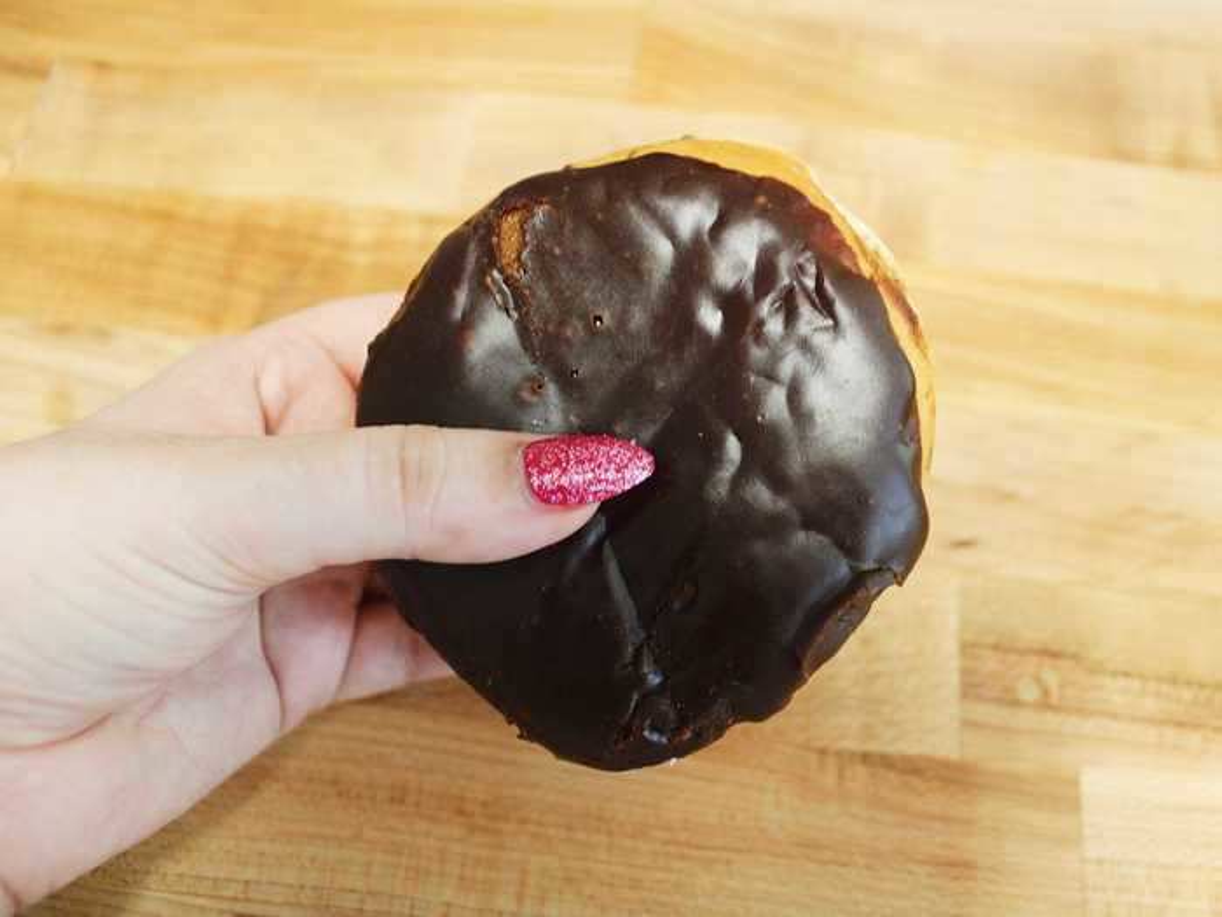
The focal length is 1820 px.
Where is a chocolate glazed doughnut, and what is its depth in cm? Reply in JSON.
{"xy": [720, 413], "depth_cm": 26.9}
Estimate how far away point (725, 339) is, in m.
0.270
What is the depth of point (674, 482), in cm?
27.0
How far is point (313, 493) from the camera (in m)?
0.261
